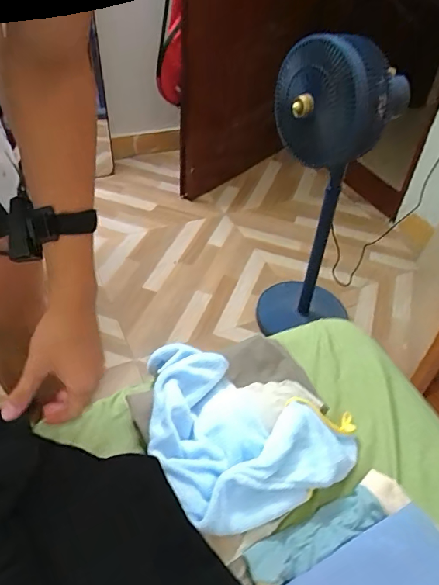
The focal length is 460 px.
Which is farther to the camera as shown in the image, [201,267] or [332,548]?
[201,267]

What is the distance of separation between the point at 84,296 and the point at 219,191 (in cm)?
145.4

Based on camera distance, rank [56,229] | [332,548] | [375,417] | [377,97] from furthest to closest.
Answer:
[377,97], [375,417], [332,548], [56,229]

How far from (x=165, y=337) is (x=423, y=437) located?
91.0 centimetres

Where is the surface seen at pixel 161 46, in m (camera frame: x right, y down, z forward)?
(-0.192, -0.817, 1.519)

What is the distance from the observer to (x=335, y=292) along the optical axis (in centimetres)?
129.5

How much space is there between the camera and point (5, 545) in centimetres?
38.7

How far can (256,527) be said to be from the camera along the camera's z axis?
535mm

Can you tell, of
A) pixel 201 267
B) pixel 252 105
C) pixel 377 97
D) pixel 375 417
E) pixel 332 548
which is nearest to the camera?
pixel 332 548

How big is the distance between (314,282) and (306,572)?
0.865m

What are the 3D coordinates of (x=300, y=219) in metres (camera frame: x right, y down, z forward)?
(0.297, -0.266, 1.676)

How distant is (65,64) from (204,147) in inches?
52.61

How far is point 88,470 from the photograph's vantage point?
48.9 cm

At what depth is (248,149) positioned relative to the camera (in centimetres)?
194.7

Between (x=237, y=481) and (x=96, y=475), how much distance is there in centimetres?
16.2

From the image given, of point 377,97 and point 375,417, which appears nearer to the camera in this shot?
point 375,417

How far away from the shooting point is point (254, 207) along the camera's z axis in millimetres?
1848

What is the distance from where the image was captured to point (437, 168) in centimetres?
129.2

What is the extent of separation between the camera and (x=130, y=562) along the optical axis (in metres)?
0.467

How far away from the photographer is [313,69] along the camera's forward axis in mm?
854

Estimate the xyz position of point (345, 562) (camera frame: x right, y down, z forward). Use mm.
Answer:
(142, 305, 517)

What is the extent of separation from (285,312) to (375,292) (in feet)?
0.899
